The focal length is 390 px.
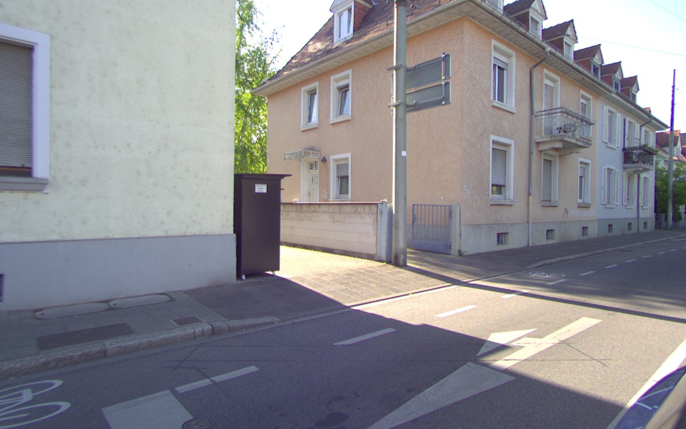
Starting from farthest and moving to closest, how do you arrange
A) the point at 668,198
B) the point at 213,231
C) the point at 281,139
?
1. the point at 668,198
2. the point at 281,139
3. the point at 213,231

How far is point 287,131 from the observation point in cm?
1943

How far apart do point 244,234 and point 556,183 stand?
1494 centimetres

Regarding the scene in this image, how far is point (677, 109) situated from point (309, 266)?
36.2 meters

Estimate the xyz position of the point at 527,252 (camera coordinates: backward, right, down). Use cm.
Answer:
(-1284, 592, 118)

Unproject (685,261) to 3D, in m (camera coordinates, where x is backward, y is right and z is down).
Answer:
(-12.11, 10.26, 1.35)

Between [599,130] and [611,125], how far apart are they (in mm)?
2978

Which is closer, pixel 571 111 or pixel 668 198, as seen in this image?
pixel 571 111

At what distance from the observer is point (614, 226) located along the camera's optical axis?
22693mm

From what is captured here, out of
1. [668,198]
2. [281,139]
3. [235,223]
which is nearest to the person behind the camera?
[235,223]

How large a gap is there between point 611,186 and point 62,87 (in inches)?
1012

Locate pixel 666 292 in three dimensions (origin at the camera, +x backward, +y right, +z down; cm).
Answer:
(-743, 596, 137)

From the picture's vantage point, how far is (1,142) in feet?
16.7

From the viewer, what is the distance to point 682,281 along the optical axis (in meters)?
8.70

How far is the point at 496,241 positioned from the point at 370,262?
237 inches

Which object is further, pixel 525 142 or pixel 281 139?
pixel 281 139

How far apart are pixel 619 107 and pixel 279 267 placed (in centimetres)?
2328

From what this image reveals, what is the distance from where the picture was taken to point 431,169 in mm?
13035

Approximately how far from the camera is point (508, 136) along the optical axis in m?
14.0

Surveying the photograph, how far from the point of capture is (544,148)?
16.1 metres

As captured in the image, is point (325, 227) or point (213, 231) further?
point (325, 227)

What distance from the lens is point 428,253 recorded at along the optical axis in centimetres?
1175

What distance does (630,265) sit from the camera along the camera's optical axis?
36.0ft
